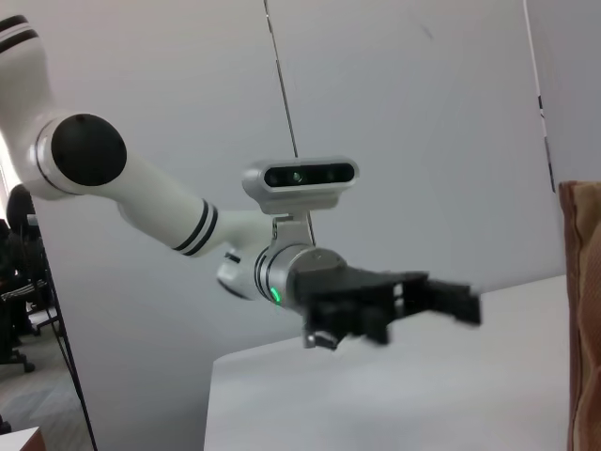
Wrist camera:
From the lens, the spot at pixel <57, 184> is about 480 mm away.
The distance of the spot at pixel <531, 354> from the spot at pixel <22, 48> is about 590 mm.
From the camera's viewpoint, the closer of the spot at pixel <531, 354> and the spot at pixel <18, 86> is the spot at pixel <18, 86>.
